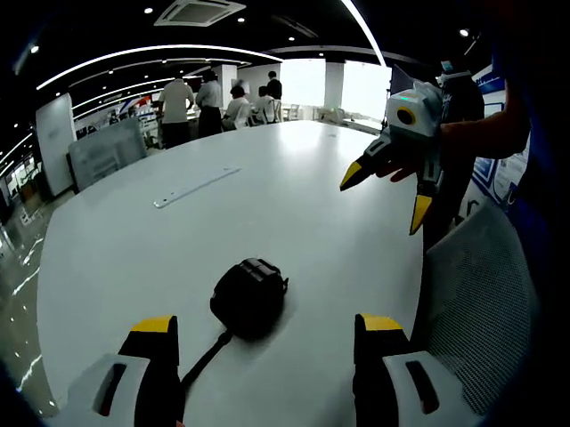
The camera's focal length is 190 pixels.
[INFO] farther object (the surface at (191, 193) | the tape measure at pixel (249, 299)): surface at (191, 193)
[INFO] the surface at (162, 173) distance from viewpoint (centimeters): 59
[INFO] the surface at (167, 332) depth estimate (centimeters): 7
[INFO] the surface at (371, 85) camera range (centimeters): 350
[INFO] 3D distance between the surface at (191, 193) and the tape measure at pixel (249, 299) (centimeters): 38
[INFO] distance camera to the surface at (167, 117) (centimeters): 218
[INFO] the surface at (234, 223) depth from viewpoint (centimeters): 37
